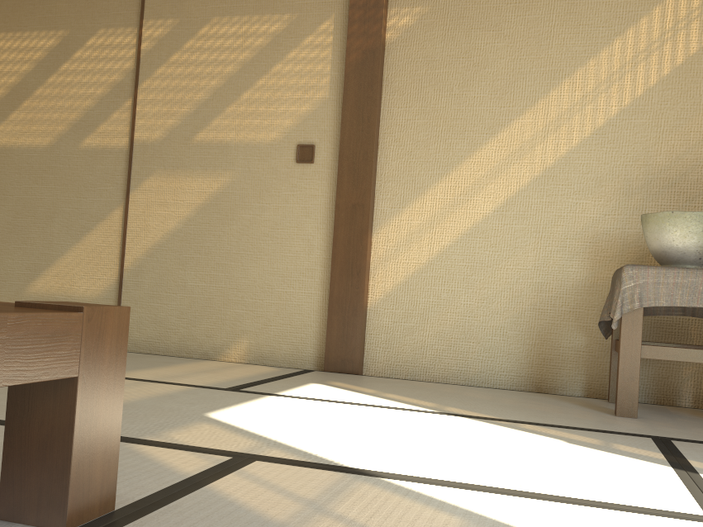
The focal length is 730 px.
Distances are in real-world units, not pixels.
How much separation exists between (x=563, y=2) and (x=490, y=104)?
603 mm

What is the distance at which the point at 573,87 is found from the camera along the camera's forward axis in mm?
3586

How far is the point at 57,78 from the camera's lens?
4.45 m

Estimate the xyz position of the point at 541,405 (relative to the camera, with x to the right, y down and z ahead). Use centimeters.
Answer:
(78, 58, 299)

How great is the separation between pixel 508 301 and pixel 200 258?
5.58 ft

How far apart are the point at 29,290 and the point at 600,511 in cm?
385

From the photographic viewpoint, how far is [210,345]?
4037mm

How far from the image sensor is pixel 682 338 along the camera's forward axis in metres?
3.38

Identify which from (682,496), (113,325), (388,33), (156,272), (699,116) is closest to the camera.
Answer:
(113,325)

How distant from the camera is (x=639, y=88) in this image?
350 cm

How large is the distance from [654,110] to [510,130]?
26.5 inches

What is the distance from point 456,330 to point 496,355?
0.23 m

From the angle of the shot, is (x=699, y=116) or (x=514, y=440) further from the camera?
(x=699, y=116)

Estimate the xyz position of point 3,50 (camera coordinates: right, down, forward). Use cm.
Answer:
(-216, -132, 457)

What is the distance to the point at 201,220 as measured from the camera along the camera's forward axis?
4099mm

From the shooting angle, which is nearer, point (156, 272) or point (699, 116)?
point (699, 116)

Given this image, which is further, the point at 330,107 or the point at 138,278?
the point at 138,278

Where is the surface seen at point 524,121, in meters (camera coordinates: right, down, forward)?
(0.86, -0.71, 3.64)

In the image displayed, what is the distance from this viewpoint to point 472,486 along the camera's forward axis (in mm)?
1580

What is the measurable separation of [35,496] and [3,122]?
397 centimetres

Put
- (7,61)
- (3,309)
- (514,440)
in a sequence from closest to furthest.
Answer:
(3,309) → (514,440) → (7,61)

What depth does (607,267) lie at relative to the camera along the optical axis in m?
3.49

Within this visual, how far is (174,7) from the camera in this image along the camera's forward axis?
13.9 feet
